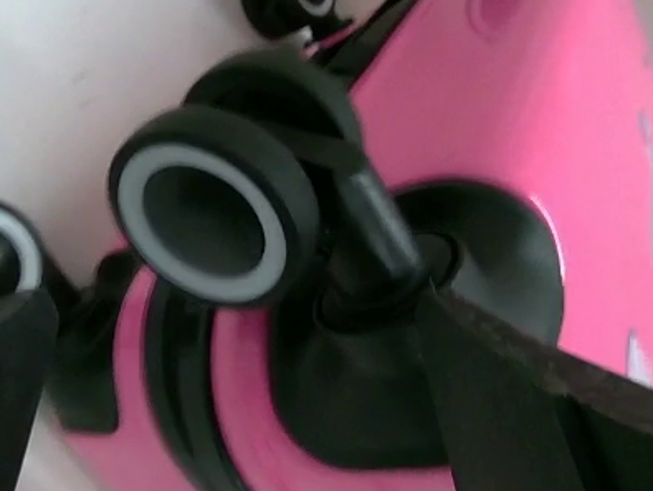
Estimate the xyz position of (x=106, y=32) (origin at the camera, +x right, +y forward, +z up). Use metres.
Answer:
(-0.124, 0.350, 0.120)

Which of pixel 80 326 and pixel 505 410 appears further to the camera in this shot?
pixel 80 326

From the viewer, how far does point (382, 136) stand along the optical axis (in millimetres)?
243

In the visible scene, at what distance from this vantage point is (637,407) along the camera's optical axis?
0.267ft

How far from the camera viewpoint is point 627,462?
0.07 metres

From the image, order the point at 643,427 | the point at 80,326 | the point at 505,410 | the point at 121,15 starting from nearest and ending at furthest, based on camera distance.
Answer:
the point at 643,427, the point at 505,410, the point at 80,326, the point at 121,15

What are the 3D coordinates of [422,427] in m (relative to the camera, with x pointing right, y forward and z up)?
(0.025, 0.174, -0.048)

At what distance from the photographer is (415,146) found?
0.23m

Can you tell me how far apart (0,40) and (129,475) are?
21.0 centimetres

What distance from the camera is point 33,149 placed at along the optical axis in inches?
11.75

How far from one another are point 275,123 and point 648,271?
196mm

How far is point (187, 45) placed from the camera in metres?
0.41

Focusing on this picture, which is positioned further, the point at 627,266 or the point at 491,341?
the point at 627,266

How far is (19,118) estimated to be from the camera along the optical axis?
294mm

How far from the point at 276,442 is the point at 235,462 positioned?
0.02m

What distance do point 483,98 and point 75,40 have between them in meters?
0.22

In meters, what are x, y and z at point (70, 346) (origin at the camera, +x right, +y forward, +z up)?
(-0.101, 0.246, -0.040)

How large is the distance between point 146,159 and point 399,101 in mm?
138

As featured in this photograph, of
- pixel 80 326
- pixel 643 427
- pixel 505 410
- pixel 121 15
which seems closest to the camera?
pixel 643 427

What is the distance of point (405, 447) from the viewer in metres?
0.18

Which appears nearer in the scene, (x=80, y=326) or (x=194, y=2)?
(x=80, y=326)

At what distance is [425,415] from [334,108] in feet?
0.27

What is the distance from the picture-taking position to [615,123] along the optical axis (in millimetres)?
298
